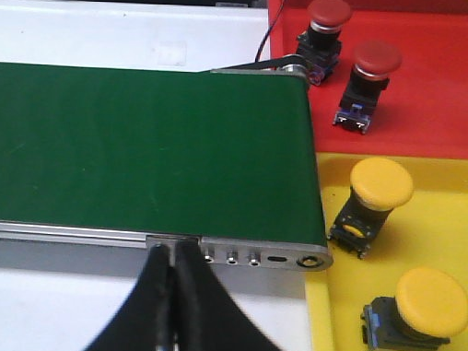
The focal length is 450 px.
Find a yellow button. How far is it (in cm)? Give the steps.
Position in the image: (432, 299)
Edge pixels: (431, 269), (431, 335)
Apparent span = 335 - 269 = 66 px
Real span ~ 3.5 cm
Distance from the camera = focal length * real span / apparent span = 450 * 3.5 / 66 = 23.9 cm
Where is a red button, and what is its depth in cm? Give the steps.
Position in the image: (330, 11)
Edge pixels: (309, 12), (351, 12)
Apparent span = 351 - 309 = 42 px
Real span ~ 3.6 cm
Distance from the camera = focal length * real span / apparent span = 450 * 3.6 / 42 = 38.6 cm
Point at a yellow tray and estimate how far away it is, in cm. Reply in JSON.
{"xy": [424, 232], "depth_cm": 35.0}
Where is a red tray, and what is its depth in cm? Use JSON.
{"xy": [417, 14], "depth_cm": 51.5}
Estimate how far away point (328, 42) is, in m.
0.416
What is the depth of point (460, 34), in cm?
49.2
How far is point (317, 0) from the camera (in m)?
0.410
